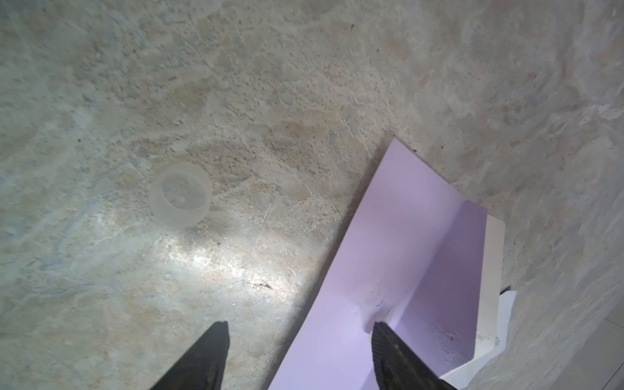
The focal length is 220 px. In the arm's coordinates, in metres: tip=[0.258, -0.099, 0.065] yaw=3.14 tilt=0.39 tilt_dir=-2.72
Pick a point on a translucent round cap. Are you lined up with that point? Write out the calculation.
Translucent round cap: at (181, 198)
Spot straight below the gripper: (267, 259)
Offset right in the picture ≈ -0.046 m
Offset up in the picture ≈ 0.045 m
Picture right, in the arm's axes = (cos(yaw), sin(yaw)) = (cos(3.14), sin(3.14)) = (-1.000, 0.002)
Picture up, in the arm's axes = (-sin(yaw), cos(yaw)) = (-0.002, -1.000)
Move = offset right × picture right + offset up × picture up = -0.046 × (-1.000, 0.002) + 0.045 × (-0.002, -1.000) = (0.046, -0.045) m
Target = tip + move = (0.258, -0.099) + (0.046, -0.045) = (0.304, -0.144) m
Distance to move = √(0.046² + (-0.045)²) = 0.064 m
Lined up (within 0.02 m)? 0.064 ≥ 0.02, so no
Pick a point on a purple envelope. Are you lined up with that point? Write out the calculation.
Purple envelope: at (405, 236)
Spot straight below the gripper: (267, 259)
Offset right in the picture ≈ 0.119 m
Offset up in the picture ≈ -0.003 m
Picture right, in the arm's axes = (cos(yaw), sin(yaw)) = (cos(3.14), sin(3.14)) = (-1.000, 0.002)
Picture up, in the arm's axes = (-sin(yaw), cos(yaw)) = (-0.002, -1.000)
Move = offset right × picture right + offset up × picture up = 0.119 × (-1.000, 0.002) + (-0.003) × (-0.002, -1.000) = (-0.119, 0.003) m
Target = tip + move = (0.258, -0.099) + (-0.119, 0.003) = (0.139, -0.096) m
Distance to move = √((-0.119)² + 0.003²) = 0.119 m
Lined up (within 0.02 m)? 0.119 ≥ 0.02, so no
